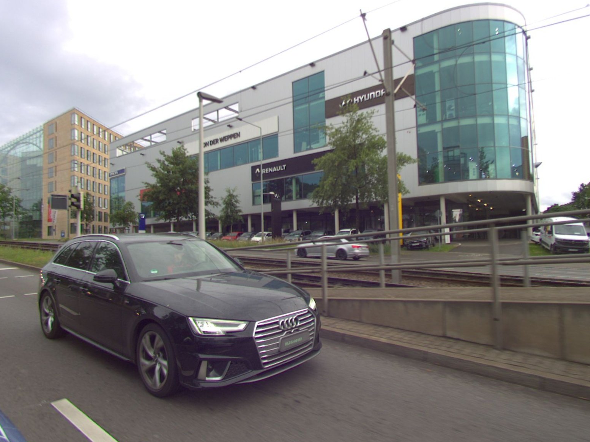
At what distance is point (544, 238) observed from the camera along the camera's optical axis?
2870cm

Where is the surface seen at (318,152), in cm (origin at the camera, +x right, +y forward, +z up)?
(269, 4395, 765)

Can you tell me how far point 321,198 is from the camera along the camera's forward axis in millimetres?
29307

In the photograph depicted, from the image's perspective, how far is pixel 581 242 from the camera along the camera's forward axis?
24738 millimetres

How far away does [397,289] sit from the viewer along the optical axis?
1000 cm

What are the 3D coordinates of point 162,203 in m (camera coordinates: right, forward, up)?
(-14.84, 42.69, 1.96)

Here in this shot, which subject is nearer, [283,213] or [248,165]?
[248,165]

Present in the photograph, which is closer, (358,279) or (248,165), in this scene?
(358,279)

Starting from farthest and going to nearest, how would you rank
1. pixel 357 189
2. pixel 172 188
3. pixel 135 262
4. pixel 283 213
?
pixel 283 213, pixel 172 188, pixel 357 189, pixel 135 262

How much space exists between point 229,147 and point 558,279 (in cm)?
4603

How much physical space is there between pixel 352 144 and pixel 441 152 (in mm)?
12343

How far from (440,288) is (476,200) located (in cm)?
3988

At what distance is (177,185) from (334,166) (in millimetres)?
20811

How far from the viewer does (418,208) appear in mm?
45854

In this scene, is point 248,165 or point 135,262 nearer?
point 135,262

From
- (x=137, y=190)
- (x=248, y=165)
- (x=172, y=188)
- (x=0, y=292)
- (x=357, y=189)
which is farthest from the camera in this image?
(x=137, y=190)

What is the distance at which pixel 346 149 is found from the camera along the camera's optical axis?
2916cm

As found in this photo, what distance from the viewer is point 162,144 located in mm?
64221

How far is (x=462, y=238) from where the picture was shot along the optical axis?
43631mm

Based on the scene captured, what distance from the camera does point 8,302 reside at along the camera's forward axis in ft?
25.8

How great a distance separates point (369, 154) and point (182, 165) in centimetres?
2424

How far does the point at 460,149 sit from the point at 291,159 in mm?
19456

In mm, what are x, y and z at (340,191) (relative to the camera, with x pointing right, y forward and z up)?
(3176, 26414, 2003)
